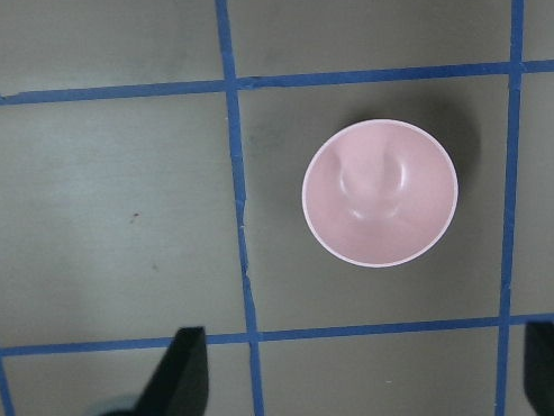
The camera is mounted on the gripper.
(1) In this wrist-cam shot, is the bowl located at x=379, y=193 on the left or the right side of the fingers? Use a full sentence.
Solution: To line up with the bowl located at x=379, y=193, the gripper must shift right.
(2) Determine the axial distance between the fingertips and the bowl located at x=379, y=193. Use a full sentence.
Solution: For the fingertips to be even with the bowl located at x=379, y=193, the arm must advance 0.289 m.
